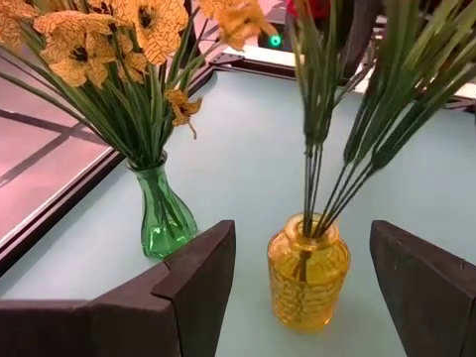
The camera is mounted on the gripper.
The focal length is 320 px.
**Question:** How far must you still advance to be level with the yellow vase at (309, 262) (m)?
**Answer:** Approximately 0.113 m.

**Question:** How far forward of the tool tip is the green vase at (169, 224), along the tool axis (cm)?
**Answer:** Approximately 20.4 cm.

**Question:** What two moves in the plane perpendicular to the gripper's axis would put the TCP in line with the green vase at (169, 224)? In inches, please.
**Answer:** Left by 4.9 in; down by 4.0 in.

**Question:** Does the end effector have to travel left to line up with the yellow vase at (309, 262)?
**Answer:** No.

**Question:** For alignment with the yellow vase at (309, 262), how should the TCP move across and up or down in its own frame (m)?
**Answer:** Right by 0.014 m; down by 0.087 m.

